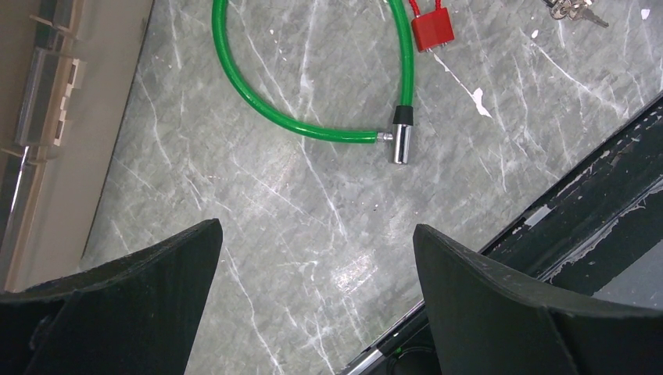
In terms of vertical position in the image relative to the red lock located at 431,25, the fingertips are further down.
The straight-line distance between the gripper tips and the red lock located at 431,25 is 26.3 cm.
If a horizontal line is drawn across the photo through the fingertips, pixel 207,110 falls above it.
